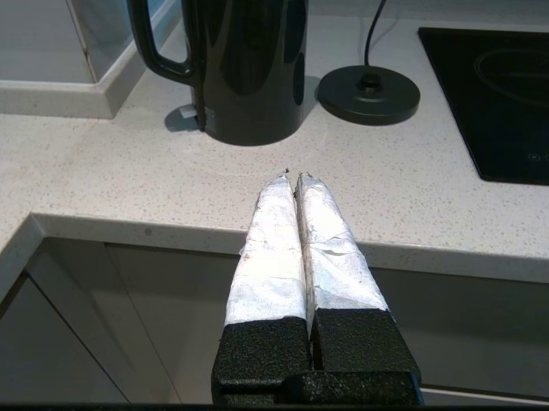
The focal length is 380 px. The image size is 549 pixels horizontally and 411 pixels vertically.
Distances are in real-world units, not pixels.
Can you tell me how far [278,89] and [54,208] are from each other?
274mm

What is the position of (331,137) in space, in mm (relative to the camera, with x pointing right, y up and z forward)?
(71, 84, 479)

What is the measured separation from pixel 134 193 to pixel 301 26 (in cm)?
24.7

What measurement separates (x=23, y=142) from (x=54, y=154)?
57 millimetres

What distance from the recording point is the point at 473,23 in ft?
2.378

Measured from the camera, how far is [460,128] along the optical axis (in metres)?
0.484

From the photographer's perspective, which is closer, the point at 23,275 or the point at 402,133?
the point at 23,275

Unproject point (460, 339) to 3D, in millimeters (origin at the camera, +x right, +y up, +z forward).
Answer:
(244, -177, 507)

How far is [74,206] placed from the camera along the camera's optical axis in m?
0.399

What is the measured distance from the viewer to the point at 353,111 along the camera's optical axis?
0.491 metres

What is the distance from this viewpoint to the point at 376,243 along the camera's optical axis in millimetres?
358

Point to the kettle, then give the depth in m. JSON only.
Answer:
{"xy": [250, 62], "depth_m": 0.396}

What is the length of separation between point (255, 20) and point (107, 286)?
1.259 ft

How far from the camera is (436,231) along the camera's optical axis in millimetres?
364

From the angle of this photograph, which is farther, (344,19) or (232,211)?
(344,19)

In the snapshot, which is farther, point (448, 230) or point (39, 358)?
point (39, 358)

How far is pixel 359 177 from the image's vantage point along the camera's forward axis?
0.421 m

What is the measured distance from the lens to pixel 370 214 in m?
0.381
